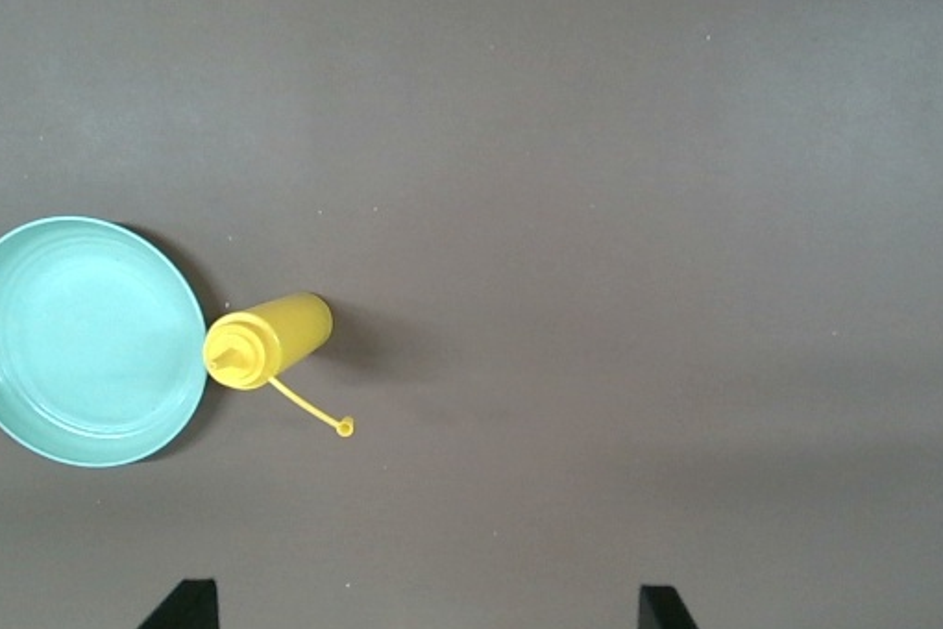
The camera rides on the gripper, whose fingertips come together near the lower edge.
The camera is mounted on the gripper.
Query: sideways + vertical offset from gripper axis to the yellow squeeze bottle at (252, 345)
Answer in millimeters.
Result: Left 122mm, then up 27mm
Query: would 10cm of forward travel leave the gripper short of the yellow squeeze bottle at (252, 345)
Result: Yes
